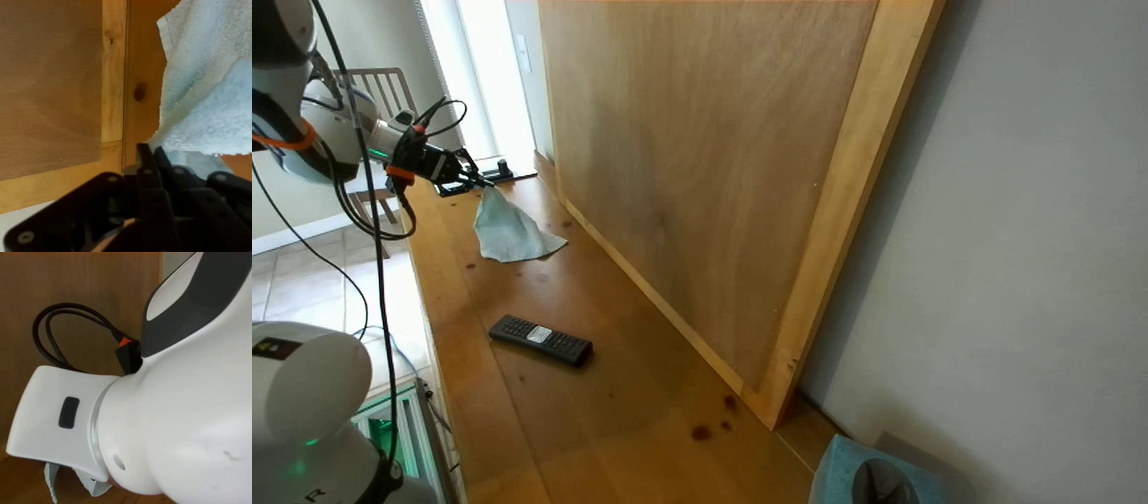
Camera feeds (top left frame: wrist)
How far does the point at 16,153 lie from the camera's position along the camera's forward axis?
0.30 m

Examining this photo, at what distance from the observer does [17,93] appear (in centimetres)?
29.2

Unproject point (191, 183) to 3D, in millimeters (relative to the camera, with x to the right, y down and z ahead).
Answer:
(29, 26, 119)

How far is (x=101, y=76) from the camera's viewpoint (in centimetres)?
35.9

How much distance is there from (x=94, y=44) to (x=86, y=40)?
1.3 centimetres

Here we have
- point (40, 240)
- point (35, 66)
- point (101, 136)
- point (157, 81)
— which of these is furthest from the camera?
point (101, 136)

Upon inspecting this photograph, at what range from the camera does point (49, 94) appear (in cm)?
31.5

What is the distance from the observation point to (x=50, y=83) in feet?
1.03

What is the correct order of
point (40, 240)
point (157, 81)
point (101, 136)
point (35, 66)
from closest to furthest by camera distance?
point (40, 240), point (35, 66), point (157, 81), point (101, 136)

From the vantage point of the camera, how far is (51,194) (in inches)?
13.57

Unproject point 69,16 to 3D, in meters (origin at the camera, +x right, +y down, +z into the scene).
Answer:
(-0.070, -0.137, 0.315)

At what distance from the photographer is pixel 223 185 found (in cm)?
11.9

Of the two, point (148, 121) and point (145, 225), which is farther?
point (148, 121)

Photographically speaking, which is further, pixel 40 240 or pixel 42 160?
pixel 42 160

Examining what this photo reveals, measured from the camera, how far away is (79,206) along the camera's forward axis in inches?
3.88

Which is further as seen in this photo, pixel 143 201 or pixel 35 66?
pixel 35 66

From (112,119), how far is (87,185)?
27.3 centimetres

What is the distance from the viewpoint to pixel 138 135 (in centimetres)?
38.0

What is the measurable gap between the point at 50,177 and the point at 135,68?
0.635 feet

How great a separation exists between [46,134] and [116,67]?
0.460ft

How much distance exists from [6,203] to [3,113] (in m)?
0.11

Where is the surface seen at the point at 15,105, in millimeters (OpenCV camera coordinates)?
(-130, -24, 293)

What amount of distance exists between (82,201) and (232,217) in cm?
5.5
